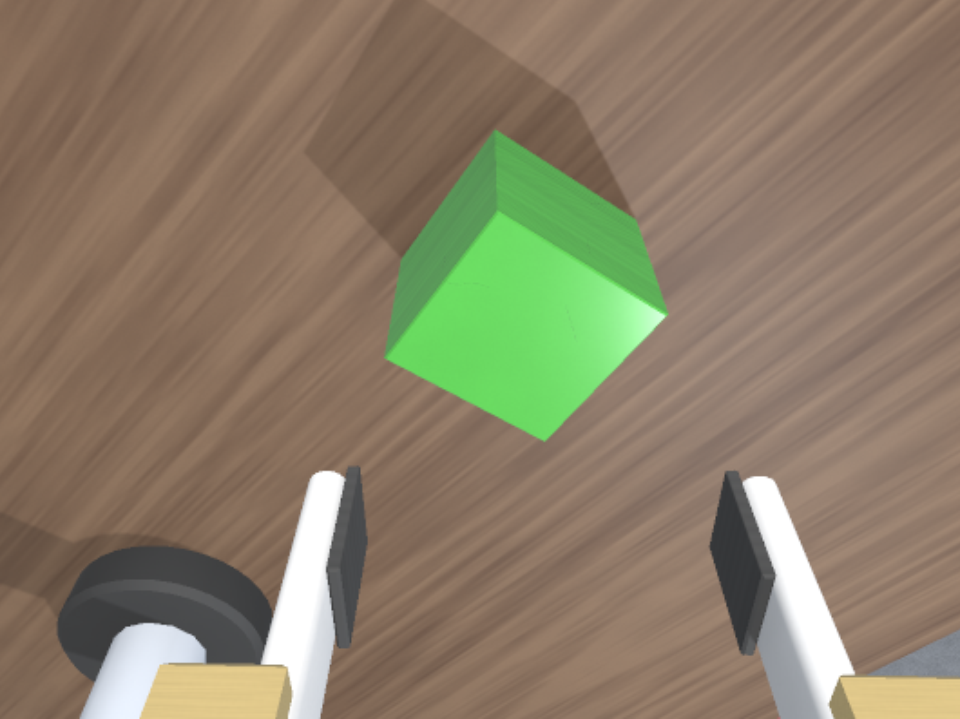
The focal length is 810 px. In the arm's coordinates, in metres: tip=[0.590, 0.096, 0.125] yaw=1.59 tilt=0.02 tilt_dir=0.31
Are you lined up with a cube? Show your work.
Cube: at (522, 290)
Spot straight below the gripper: (524, 303)
Gap right in the image ≈ -0.001 m
Gap up in the image ≈ 0.004 m
Image right, in the arm's axes = (cos(yaw), sin(yaw)) = (cos(1.59), sin(1.59)) = (-0.019, 1.000)
Image up, in the arm's axes = (-sin(yaw), cos(yaw)) = (-1.000, -0.019)
Move = gap right × image right + gap up × image up = -0.001 × (-0.019, 1.000) + 0.004 × (-1.000, -0.019) = (-0.004, -0.001) m
Goal = tip + move = (0.590, 0.096) + (-0.004, -0.001) = (0.586, 0.095) m
Length of the move = √((-0.004)² + (-0.001)²) = 0.004 m
Lined up (within 0.02 m)? 0.004 < 0.02, so yes
